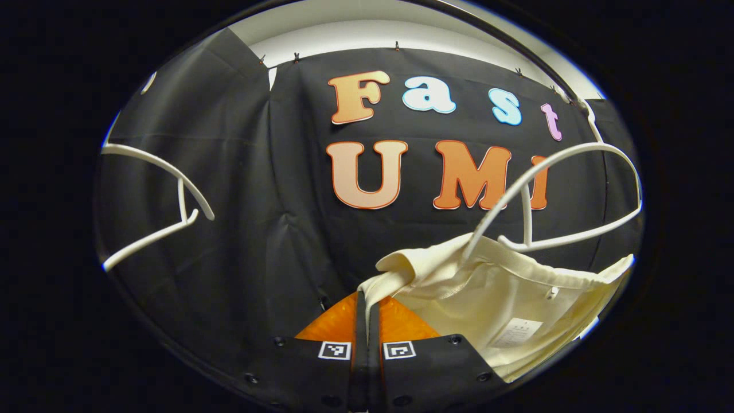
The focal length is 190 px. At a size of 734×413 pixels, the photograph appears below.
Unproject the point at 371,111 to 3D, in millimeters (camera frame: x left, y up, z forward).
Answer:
(-20, 509, 729)

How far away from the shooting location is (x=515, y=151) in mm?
651

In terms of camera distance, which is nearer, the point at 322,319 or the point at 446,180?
the point at 322,319

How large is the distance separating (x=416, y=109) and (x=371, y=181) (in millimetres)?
445

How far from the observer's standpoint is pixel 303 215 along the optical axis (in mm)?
907

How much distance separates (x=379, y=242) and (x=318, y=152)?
0.57 metres

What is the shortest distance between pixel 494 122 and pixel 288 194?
1.13 m

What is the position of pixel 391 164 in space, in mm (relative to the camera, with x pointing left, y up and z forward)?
(-104, 219, 756)

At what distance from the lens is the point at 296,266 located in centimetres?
86.7

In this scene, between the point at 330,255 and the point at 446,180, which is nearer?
the point at 446,180

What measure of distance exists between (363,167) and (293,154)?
0.38 metres

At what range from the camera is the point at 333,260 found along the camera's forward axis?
994mm

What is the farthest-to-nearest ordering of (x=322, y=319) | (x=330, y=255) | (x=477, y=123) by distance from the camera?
(x=330, y=255), (x=477, y=123), (x=322, y=319)

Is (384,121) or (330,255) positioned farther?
(330,255)

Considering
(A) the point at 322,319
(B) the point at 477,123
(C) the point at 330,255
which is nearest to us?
(A) the point at 322,319

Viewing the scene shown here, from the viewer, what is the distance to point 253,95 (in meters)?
0.61

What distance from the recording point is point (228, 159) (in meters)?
0.54

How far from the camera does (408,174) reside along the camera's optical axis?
2.489ft

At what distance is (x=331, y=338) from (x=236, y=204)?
2.358ft

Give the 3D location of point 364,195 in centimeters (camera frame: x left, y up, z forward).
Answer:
(1.2, 7.3, 82.2)

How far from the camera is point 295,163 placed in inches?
33.77

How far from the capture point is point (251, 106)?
0.62 m

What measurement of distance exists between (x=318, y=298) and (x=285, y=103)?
51.52 inches
